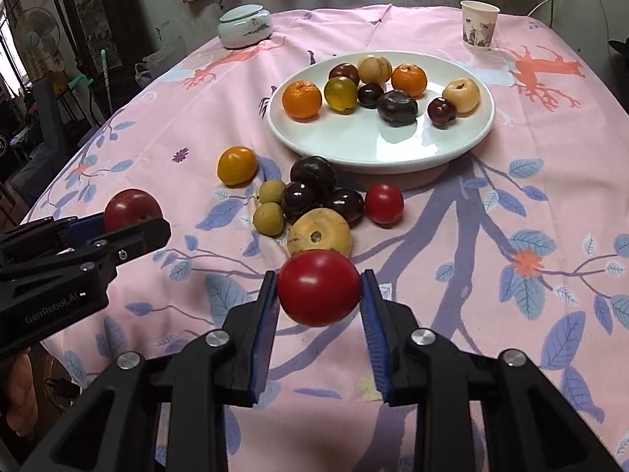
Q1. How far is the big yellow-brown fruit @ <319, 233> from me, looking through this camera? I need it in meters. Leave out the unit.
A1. 0.212

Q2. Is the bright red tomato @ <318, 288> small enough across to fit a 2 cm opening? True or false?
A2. False

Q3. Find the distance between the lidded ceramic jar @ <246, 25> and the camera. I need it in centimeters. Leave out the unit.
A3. 60.6

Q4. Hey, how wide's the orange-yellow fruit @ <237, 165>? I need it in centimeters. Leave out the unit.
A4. 4.3

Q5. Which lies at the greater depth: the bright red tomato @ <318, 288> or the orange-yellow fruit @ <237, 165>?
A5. orange-yellow fruit

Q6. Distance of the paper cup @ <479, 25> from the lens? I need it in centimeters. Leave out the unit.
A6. 41.4

